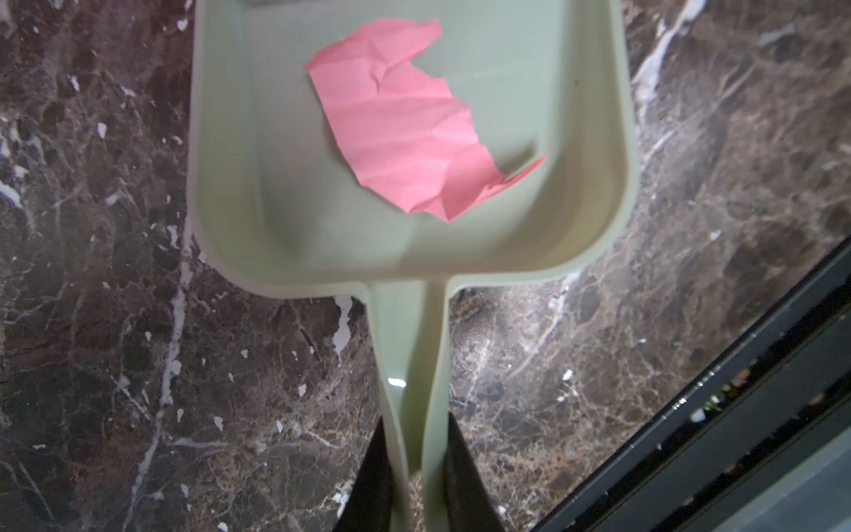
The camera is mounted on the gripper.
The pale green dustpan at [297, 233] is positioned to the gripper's left.
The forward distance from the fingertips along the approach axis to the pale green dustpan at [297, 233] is 36mm.
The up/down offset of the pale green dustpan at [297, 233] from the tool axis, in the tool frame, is 48mm up.
